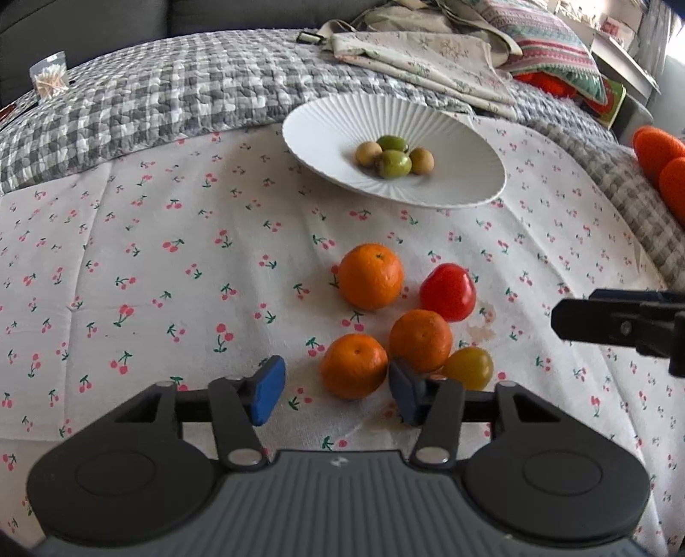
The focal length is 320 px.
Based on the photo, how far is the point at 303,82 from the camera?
1.091 ft

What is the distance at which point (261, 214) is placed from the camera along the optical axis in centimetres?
24.4

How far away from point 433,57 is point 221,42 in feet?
1.346

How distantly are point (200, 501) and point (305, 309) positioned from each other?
0.158 metres

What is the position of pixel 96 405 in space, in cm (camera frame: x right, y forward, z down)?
(-14.8, 14.4, 7.2)

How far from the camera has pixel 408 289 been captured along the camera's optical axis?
0.720ft

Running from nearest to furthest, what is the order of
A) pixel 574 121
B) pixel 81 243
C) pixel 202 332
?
pixel 202 332 → pixel 81 243 → pixel 574 121

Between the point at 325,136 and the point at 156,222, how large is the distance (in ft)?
0.588

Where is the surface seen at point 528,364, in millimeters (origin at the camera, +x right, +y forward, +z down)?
(133, 190, 54)

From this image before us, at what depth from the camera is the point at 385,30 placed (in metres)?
0.500

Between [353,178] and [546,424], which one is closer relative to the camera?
[546,424]

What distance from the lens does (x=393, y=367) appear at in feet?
0.431

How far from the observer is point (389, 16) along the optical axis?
0.508m

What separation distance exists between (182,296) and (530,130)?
1.719 feet

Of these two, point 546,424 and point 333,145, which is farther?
point 333,145

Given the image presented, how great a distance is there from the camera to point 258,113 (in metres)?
0.316

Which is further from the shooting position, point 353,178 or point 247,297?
point 353,178

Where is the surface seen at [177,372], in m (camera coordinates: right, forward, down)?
(-0.095, 0.167, 0.050)

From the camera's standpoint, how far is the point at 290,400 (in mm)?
165

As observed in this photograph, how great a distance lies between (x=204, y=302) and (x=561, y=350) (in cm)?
26.3

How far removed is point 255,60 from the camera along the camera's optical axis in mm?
339

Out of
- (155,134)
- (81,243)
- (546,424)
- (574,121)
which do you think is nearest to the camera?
(546,424)

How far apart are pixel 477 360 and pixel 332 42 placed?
516 millimetres
